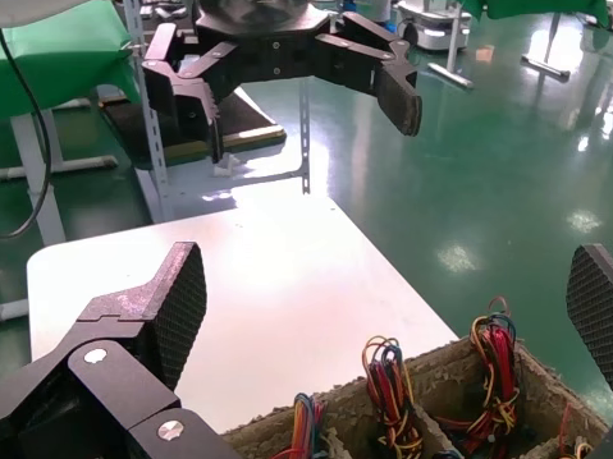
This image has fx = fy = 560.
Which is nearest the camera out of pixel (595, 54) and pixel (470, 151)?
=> Pixel (470, 151).
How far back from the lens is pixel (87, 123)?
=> Around 2.79 meters.
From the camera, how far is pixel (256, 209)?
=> Around 1.12 meters.
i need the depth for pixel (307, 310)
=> Around 0.87 meters.
